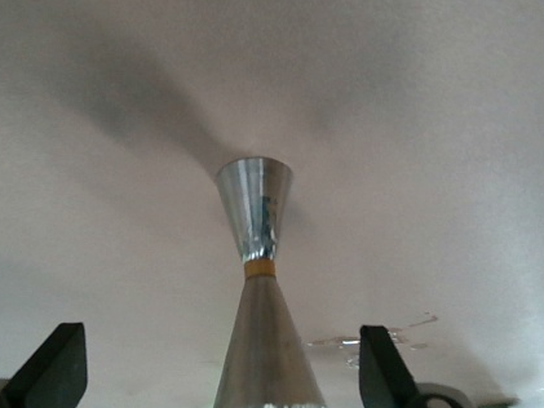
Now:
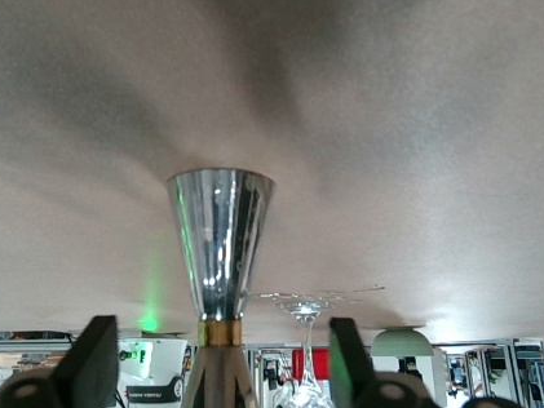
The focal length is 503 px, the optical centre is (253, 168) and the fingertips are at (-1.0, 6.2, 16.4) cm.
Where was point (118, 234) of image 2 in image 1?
[186, 252]
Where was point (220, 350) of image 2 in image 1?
[253, 282]
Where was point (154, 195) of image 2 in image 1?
[207, 197]
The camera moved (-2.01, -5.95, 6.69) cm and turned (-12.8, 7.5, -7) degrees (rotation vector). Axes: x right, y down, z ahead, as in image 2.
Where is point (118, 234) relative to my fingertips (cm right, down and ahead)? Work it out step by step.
In image 1: (186, 252)
Lens distortion: small
Without the rotation = (186, 252) rotated by (12.8, -7.5, 7) degrees = (115, 127)
Disparity in y = 127 − 234 = -107 px
Pixels from centre = 127 − 168 = -41 px
Depth = (focal length × move down − pixels from centre × move ahead) ÷ disparity = (503 × (-5.95) − (-41) × 6.69) ÷ (-107) = (-2992.85 − (-274.29)) ÷ (-107) = -2718.56 ÷ (-107) = 25.4 cm
Right of the camera = (x − centre x) × depth ÷ focal length = (118 − 253) × 25.4 ÷ 503 = -6.8 cm
Down from the camera = (y − centre y) × depth ÷ focal length = (234 − 168) × 25.4 ÷ 503 = 3.3 cm
Offset = (right, down, depth) − fingertips = (-6.8, 3.3, 25.4) − (-1.0, 6.2, 16.4) = (-5.8, -2.9, 9.0) cm
Between the fingers? no
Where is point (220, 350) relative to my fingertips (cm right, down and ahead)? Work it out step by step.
In image 1: (253, 282)
Lens distortion: small
Without the rotation = (253, 282) rotated by (12.8, -7.5, 7) degrees = (181, 164)
Disparity in y = 164 − 350 = -186 px
Pixels from centre = 164 − 168 = -4 px
Depth = (focal length × move down − pixels from centre × move ahead) ÷ disparity = (503 × (-5.95) − (-4) × 6.69) ÷ (-186) = (-2992.85 − (-26.76)) ÷ (-186) = -2966.09 ÷ (-186) = 15.9 cm
Right of the camera = (x − centre x) × depth ÷ focal length = (220 − 253) × 15.9 ÷ 503 = -1.0 cm
Down from the camera = (y − centre y) × depth ÷ focal length = (350 − 168) × 15.9 ÷ 503 = 5.8 cm
Offset = (right, down, depth) − fingertips = (-1.0, 5.8, 15.9) − (-1.0, 6.2, 16.4) = (0.0, -0.4, -0.5) cm
Between the fingers? yes
